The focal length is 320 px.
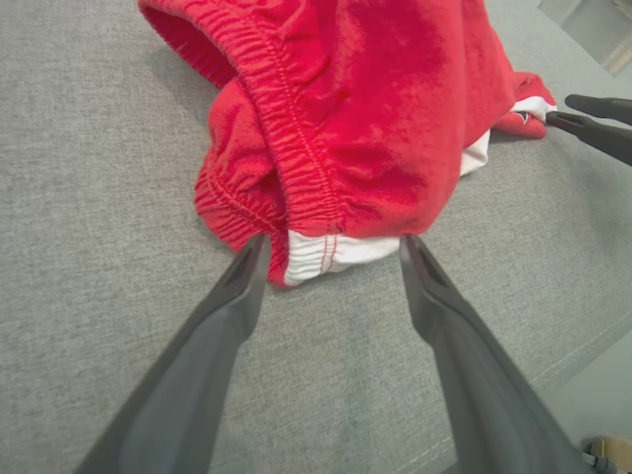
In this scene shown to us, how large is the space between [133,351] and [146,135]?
0.086 metres

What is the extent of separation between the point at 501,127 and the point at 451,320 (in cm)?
17.8

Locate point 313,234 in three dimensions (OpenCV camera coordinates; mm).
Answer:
(-1, -1, 114)

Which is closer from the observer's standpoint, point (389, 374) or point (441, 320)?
point (441, 320)

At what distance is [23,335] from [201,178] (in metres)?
0.073

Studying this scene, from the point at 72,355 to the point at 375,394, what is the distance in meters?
0.110

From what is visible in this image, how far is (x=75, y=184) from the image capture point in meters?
0.118

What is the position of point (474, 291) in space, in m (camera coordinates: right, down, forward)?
(0.083, 0.029, 0.165)

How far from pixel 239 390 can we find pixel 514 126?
0.220m

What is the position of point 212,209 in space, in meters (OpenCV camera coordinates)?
(-0.037, -0.010, 0.115)

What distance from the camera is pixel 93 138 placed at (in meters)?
0.127

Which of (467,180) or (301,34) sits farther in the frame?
(467,180)

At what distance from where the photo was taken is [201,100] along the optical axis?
0.493 ft

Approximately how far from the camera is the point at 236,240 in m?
0.121

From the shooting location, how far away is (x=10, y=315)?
0.324ft

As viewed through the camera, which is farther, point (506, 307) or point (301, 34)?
point (506, 307)

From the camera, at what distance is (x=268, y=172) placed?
113mm

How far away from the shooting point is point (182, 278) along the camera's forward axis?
0.119 m

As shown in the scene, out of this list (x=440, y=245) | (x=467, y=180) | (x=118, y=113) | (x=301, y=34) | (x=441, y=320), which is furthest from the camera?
(x=467, y=180)

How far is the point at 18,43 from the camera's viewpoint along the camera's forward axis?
13.4cm

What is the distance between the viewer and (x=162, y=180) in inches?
5.09

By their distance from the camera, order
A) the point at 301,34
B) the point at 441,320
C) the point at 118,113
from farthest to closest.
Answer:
the point at 118,113
the point at 301,34
the point at 441,320

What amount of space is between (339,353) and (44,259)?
0.110 m
